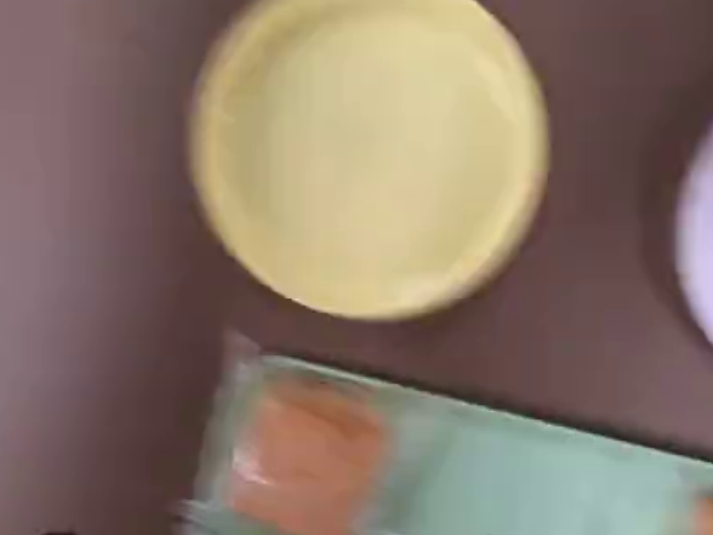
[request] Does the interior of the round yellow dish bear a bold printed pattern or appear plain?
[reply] The interior of the round yellow dish appears plain.
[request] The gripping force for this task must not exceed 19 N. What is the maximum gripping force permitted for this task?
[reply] The maximum permitted gripping force is 19 N.
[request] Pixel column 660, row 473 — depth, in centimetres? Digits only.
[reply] 40.8
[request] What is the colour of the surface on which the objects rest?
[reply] The surface is brown.
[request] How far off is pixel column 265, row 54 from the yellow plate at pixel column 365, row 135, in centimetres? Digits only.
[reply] 7.0
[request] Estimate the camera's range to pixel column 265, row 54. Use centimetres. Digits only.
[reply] 38.2
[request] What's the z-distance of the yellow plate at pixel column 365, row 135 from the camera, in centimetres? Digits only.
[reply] 39.3
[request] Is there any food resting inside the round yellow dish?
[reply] No, the round yellow dish is empty.
